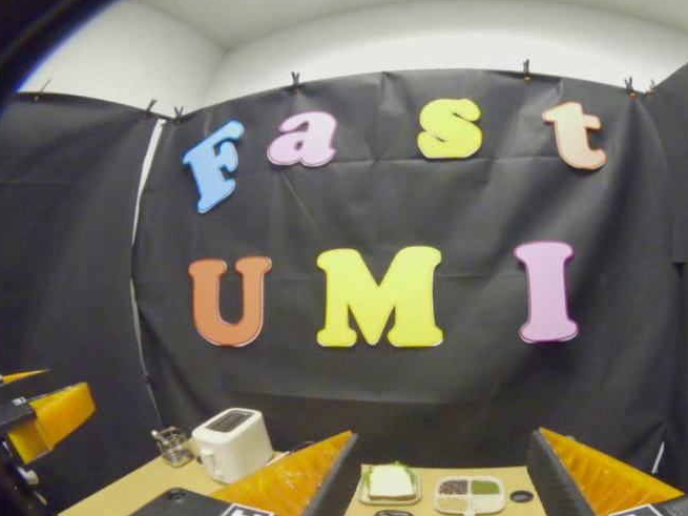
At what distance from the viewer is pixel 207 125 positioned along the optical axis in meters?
1.204

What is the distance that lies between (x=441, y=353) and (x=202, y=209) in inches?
37.73

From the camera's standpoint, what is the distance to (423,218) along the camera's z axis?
93.9 cm

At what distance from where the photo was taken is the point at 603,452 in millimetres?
626

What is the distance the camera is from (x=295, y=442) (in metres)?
0.920

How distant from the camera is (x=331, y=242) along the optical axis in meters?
0.992

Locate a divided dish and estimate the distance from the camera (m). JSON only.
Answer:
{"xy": [470, 494], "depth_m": 0.538}

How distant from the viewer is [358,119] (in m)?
1.051

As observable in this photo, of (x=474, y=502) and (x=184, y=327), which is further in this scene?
(x=184, y=327)

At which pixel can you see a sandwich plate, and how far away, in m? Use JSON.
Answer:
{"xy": [390, 484], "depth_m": 0.600}

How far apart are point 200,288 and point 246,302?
20.0cm

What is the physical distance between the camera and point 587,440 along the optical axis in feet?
2.162

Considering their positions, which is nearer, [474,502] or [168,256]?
[474,502]

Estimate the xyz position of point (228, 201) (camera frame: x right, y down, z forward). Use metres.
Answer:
(-0.403, -0.224, 1.102)

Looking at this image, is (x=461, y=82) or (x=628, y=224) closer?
(x=628, y=224)

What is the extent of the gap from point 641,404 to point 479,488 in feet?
1.935

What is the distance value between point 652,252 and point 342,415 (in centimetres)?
109.2

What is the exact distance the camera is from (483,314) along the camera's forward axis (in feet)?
2.745

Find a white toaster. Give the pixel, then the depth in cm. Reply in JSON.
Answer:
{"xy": [232, 442], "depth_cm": 67.4}

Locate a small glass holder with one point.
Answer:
(167, 444)

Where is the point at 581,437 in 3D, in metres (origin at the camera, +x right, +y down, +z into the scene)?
(0.666, 0.593, 0.671)
